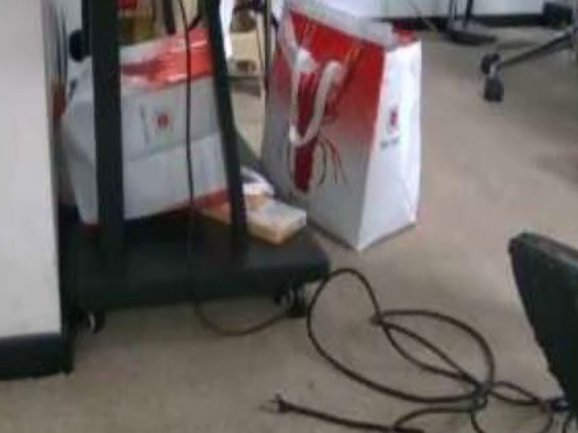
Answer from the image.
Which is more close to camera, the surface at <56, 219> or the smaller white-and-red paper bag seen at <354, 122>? When the surface at <56, 219> and the smaller white-and-red paper bag seen at <354, 122> are compared by distance to the camera, the closer is the surface at <56, 219>.
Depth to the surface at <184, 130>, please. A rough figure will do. The distance from the camera to the surface at <184, 130> is 103 cm.
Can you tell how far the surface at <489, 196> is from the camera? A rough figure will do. From where the picture was taken, the surface at <489, 196> is about 157 cm away.
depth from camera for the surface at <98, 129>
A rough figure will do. The surface at <98, 129> sits 94 cm from the camera.
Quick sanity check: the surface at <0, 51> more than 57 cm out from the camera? Yes.
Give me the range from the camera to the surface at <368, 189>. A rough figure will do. The depth at the surface at <368, 189> is 126 cm.
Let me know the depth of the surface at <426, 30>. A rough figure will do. From the viewpoint of this photo, the surface at <426, 30> is 318 cm away.
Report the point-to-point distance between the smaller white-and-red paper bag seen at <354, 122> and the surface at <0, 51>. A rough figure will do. The distance from the smaller white-and-red paper bag seen at <354, 122> to the surface at <0, 51> is 67 cm.
